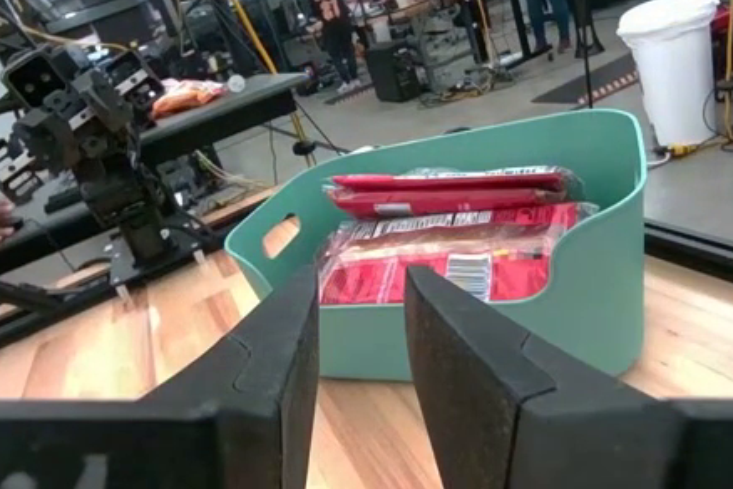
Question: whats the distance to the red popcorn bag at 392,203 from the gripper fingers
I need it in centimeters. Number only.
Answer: 28.6

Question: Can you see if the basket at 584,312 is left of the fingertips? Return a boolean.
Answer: false

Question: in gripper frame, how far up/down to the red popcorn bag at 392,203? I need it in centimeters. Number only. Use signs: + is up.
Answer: -9.0

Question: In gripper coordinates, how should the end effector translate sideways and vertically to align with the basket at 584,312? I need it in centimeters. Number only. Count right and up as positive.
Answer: 13.2, -10.4

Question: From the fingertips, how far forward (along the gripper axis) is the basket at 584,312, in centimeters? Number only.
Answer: 15.0

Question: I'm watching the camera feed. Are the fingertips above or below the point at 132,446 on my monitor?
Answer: above

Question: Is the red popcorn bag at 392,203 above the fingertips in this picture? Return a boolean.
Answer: true

